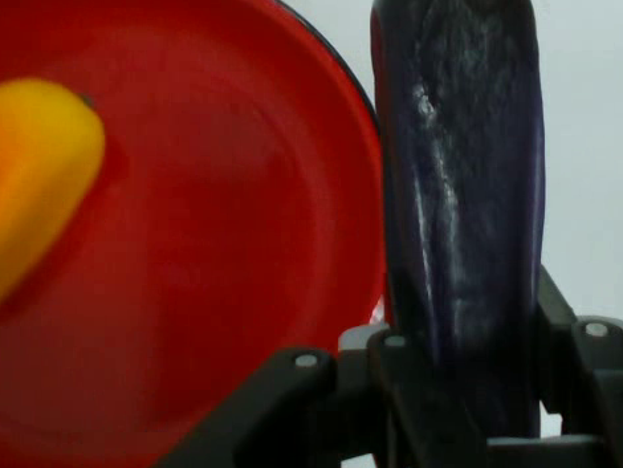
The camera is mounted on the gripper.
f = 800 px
> distance from camera to the spot at (447, 78)?
A: 23.7 centimeters
B: 15.7 centimeters
B
> what is distance between the spot at (477, 405) and the spot at (231, 69)
A: 14.3 centimeters
B: 22.5 centimeters
B
> How far do you reckon the spot at (503, 428) is from the spot at (561, 16)?
A: 26.0 centimeters
B: 11.9 centimeters
A
> how far is it the spot at (48, 284) to the spot at (447, 78)
A: 10.1 centimeters
B: 23.2 centimeters
C: 15.3 centimeters
B
> Please report the distance between the lens and the spot at (447, 273).
A: 16.2 centimeters
B: 26.6 centimeters
A
